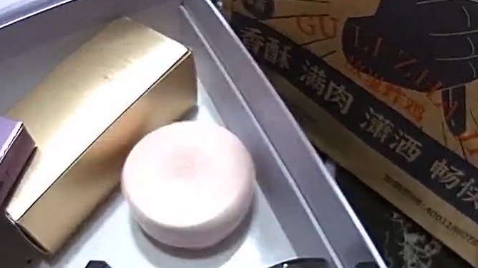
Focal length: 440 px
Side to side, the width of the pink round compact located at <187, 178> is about 50 mm.
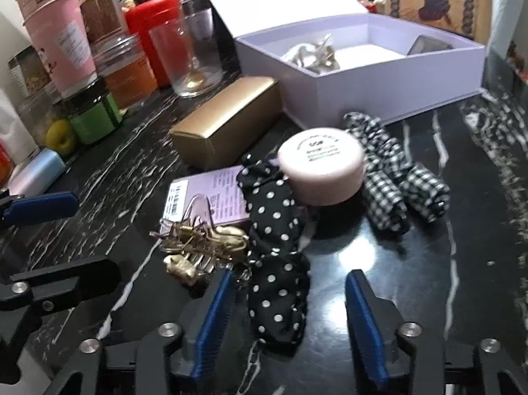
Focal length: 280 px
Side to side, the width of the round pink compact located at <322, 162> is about 43 mm.
